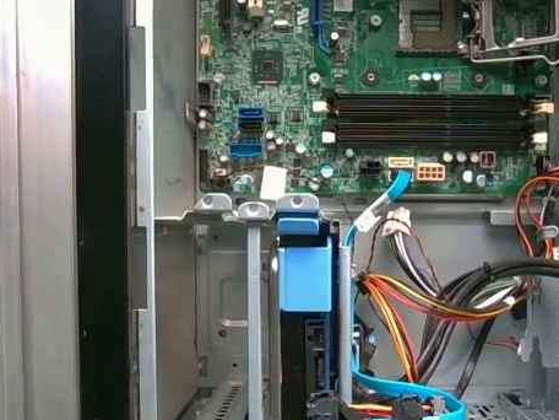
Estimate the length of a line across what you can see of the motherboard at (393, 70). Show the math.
Actual size ≈ 24.4 cm
Edge pixels: (197, 70), (548, 70)
Apparent size = 548 - 197 = 351 px
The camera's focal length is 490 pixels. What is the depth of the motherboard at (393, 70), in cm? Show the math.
Depth = focal length · actual size / apparent size = 490 · 24.4 / 351 = 34.1 cm
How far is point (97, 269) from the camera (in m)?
0.180
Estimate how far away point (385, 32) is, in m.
0.335
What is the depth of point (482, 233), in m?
0.352
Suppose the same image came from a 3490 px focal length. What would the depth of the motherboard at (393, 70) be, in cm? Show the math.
Depth = focal length · actual size / apparent size = 3490 · 24.4 / 351 = 242.6 cm
